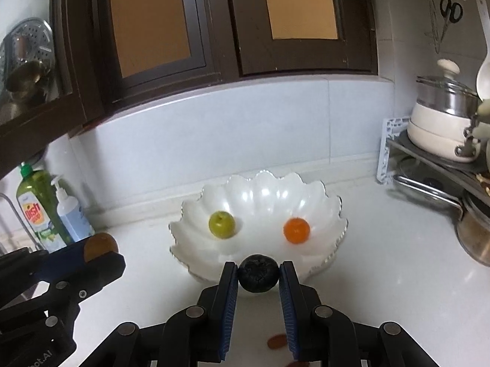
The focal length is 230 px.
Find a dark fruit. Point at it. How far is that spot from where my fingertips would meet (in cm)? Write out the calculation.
Where the fingertips would meet: at (260, 269), depth: about 12.9 cm
Dark fruit: at (257, 272), depth: about 11.5 cm
Forward = object depth - fingertip depth = 11.5 - 12.9 = -1.4 cm
Right of the fingertips: about -0.1 cm
Down from the fingertips: about -0.3 cm
Distance = sqrt(forward^2 + right^2 + down^2) = sqrt((-1.4)^2 + (-0.1)^2 + (-0.3)^2) = 1.4 cm
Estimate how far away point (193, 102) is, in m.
0.40
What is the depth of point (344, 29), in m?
0.40
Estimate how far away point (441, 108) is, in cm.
29.1
